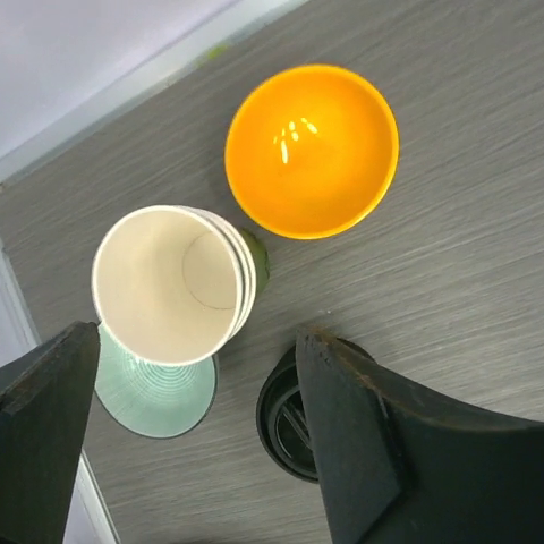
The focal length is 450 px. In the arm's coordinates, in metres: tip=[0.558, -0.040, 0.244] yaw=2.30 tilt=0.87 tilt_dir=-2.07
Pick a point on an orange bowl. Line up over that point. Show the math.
Orange bowl: pixel (312, 146)
Spot straight below the gripper: (300, 279)
Offset right in the image ≈ 0.010 m
Offset up in the image ≈ 0.100 m
Image right, in the arm's axes = (cos(yaw), sin(yaw)) = (cos(2.30), sin(2.30)) = (-0.666, 0.746)
Image up, in the arm's axes = (-sin(yaw), cos(yaw)) = (-0.746, -0.666)
Move = offset right * image right + offset up * image up = 0.010 * (-0.666, 0.746) + 0.100 * (-0.746, -0.666) = (-0.081, -0.059) m
New position = tip + move = (0.558, -0.040) + (-0.081, -0.059) = (0.477, -0.099) m
Distance to move = sqrt((-0.081)^2 + (-0.059)^2) = 0.100 m
Lined up already (within 0.02 m)? 0.100 >= 0.02, so no
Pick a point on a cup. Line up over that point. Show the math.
Cup: pixel (168, 272)
Spot straight below the gripper: (300, 279)
Offset right in the image ≈ -0.078 m
Offset up in the image ≈ 0.009 m
Image right, in the arm's axes = (cos(yaw), sin(yaw)) = (cos(2.30), sin(2.30)) = (-0.666, 0.746)
Image up, in the arm's axes = (-sin(yaw), cos(yaw)) = (-0.746, -0.666)
Move = offset right * image right + offset up * image up = -0.078 * (-0.666, 0.746) + 0.009 * (-0.746, -0.666) = (0.045, -0.064) m
New position = tip + move = (0.558, -0.040) + (0.045, -0.064) = (0.603, -0.104) m
Distance to move = sqrt(0.045^2 + (-0.064)^2) = 0.078 m
Lined up already (within 0.02 m)? 0.078 >= 0.02, so no
